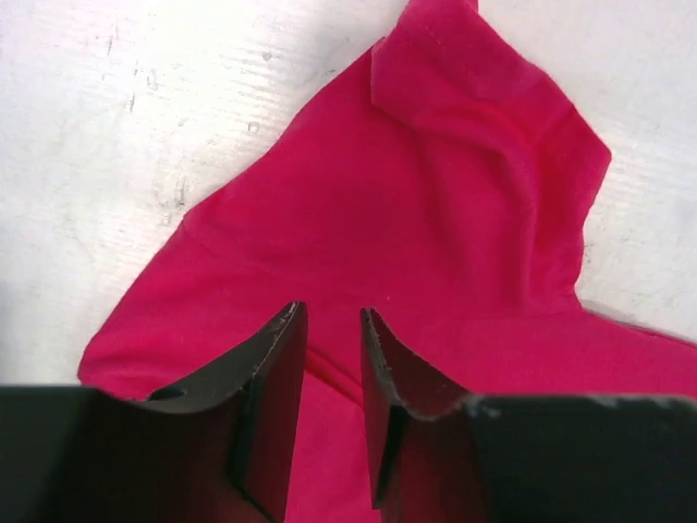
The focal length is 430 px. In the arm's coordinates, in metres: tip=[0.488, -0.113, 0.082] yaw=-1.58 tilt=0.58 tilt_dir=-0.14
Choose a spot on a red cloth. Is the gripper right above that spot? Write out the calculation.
Red cloth: at (425, 195)
Spot straight below the gripper: (326, 264)
Error right in the image ≈ 0.046 m
Error up in the image ≈ 0.033 m
Image right, in the arm's axes = (cos(yaw), sin(yaw)) = (cos(-1.58), sin(-1.58)) = (-0.009, -1.000)
Image up, in the arm's axes = (-sin(yaw), cos(yaw)) = (1.000, -0.009)
Move = error right × image right + error up × image up = 0.046 × (-0.009, -1.000) + 0.033 × (1.000, -0.009) = (0.033, -0.046) m
Goal = tip + move = (0.488, -0.113) + (0.033, -0.046) = (0.521, -0.159) m
Length of the move = √(0.033² + (-0.046)²) = 0.057 m
Lined up (within 0.02 m)? 0.057 ≥ 0.02, so no
